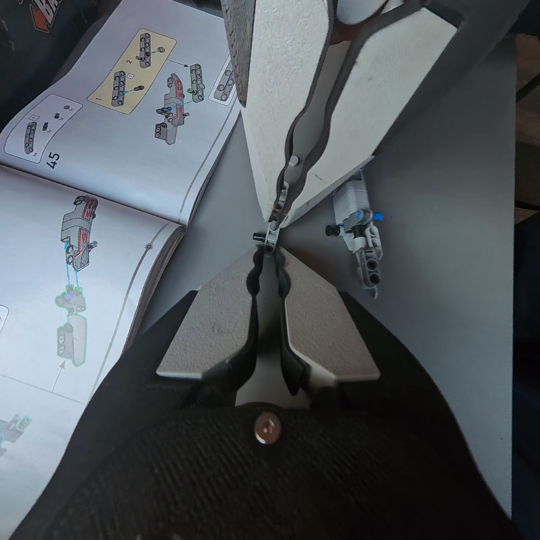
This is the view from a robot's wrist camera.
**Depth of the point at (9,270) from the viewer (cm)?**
11.9 cm

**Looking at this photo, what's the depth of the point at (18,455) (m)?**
0.109 m

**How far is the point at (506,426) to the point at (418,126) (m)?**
0.235 m

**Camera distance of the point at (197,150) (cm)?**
16.4 cm

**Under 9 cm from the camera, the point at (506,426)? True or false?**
False

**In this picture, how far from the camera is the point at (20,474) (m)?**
0.108 m

